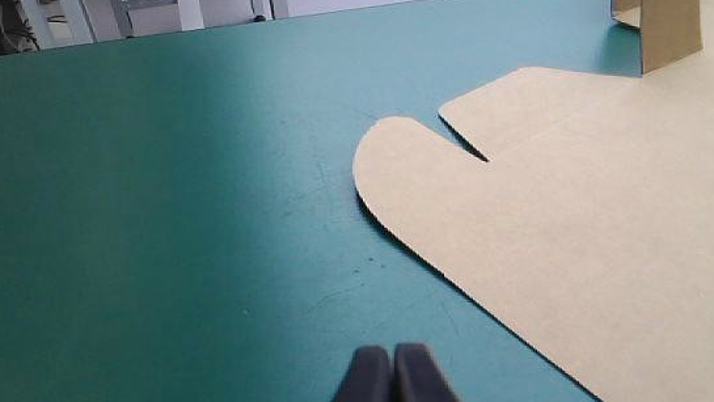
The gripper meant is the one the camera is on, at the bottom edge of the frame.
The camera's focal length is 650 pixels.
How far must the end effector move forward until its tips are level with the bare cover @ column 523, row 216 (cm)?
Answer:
About 29.3 cm
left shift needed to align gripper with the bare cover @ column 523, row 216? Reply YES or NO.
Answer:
NO
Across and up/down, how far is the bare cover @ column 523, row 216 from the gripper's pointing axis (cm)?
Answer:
9.0 cm to the right and 7.3 cm down
